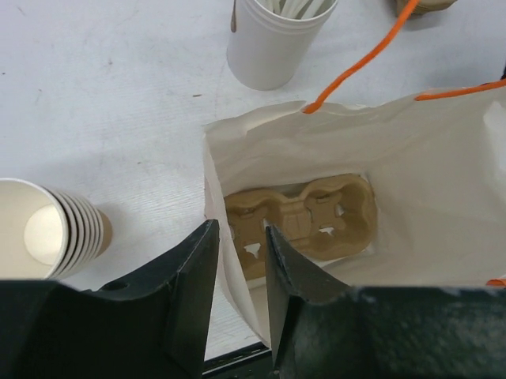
- How far left/right must the TCP travel to sit in line with the paper bag seen at (455, 233), in cm? Format: JSON Use signs: + is right.
- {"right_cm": 20.8}
- What is the remaining forward travel for the fingers to reach the paper bag seen at (455, 233), in cm? Format: JSON
- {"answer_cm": 8.5}
